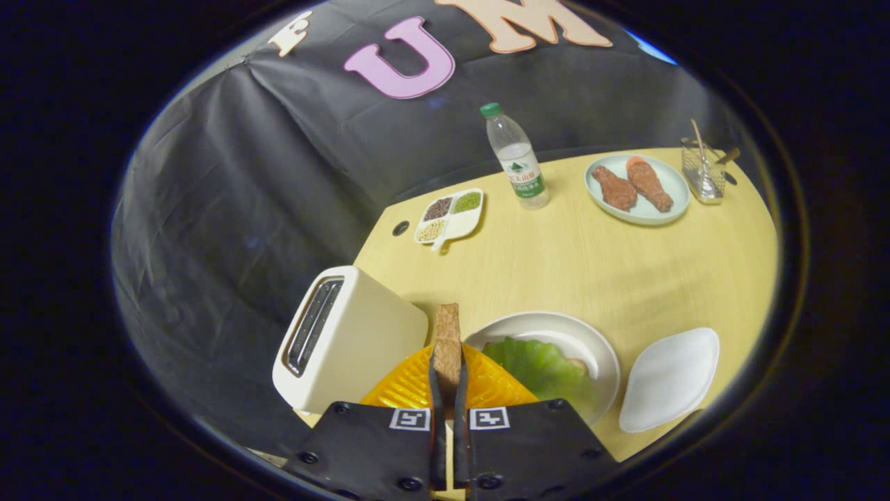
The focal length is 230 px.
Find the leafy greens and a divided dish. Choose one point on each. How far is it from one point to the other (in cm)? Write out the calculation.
Leafy greens: pixel (539, 366), depth ~ 20.0 cm
Divided dish: pixel (450, 216), depth ~ 48.4 cm
Offset across the image ~ 25.1 cm
Depth offset = 48.4 - 20.0 = 28.4 cm
Distance = sqrt(offset across the image**2 + depth offset**2) = sqrt(25.1**2 + 28.4**2) = 37.9 cm
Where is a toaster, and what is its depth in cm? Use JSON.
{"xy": [348, 338], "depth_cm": 20.5}
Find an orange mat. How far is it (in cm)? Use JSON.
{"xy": [409, 386], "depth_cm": 8.8}
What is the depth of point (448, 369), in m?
0.10
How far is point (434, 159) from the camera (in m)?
0.62
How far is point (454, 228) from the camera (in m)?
0.45
